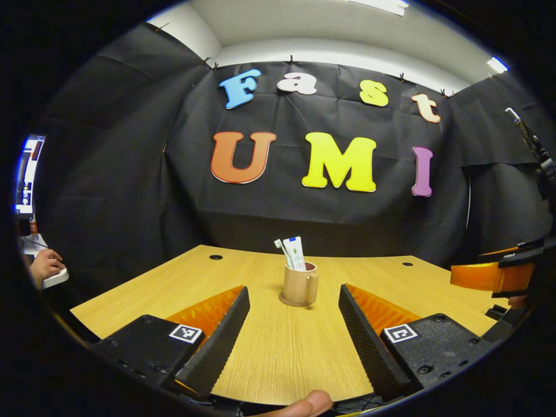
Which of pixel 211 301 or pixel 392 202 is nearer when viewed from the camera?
pixel 211 301

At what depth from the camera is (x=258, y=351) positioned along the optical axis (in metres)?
0.212

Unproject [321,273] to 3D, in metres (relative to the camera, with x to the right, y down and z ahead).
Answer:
(0.143, 0.251, 0.580)

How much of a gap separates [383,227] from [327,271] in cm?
38.2

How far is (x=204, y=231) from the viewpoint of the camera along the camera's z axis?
0.802 metres

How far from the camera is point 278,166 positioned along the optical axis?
808 millimetres

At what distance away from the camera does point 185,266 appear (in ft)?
1.711

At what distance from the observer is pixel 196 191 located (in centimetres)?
77.8

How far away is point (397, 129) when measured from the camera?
0.762 meters

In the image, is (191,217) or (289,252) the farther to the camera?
(191,217)

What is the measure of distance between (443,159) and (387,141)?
0.374 m

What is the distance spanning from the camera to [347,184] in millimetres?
785

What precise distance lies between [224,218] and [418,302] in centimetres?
79.2

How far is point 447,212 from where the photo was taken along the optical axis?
69.5cm

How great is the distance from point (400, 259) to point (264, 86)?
1.287m

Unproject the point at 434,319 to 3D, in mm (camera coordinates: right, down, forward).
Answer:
(83, 69, 54)

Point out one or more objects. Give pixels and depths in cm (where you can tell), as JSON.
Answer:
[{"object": "coaster", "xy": [293, 303], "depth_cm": 37.5}, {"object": "toothbrush", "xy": [282, 251]}, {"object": "desktop", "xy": [277, 359]}]
